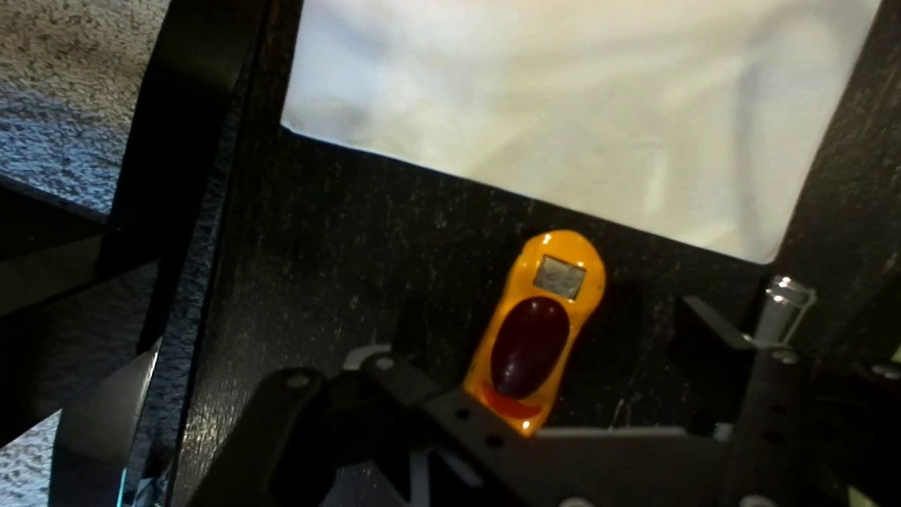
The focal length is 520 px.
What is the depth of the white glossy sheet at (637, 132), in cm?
16.5
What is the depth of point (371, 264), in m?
0.173
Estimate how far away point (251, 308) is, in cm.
17.7
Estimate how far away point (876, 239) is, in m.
0.174
